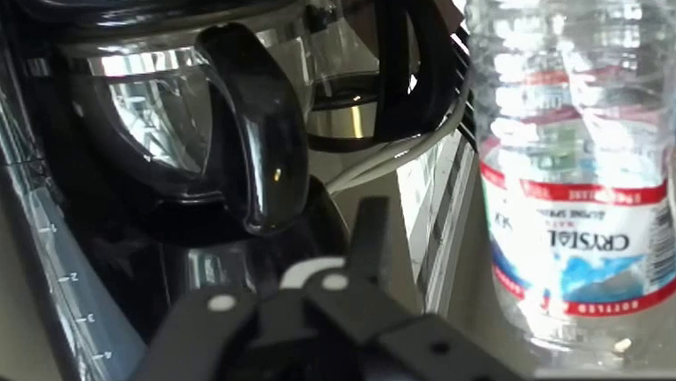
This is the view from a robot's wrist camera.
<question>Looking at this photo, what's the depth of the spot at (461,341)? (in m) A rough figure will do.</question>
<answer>0.09 meters.</answer>
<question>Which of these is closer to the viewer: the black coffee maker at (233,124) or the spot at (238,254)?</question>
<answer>The black coffee maker at (233,124).</answer>
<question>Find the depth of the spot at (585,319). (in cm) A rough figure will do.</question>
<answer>18 centimeters.</answer>
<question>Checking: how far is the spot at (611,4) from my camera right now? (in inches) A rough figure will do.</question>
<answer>6 inches.</answer>
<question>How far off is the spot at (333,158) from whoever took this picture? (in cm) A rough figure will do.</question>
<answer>59 centimeters.</answer>
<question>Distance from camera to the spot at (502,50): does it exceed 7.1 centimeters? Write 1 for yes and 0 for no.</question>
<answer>1</answer>
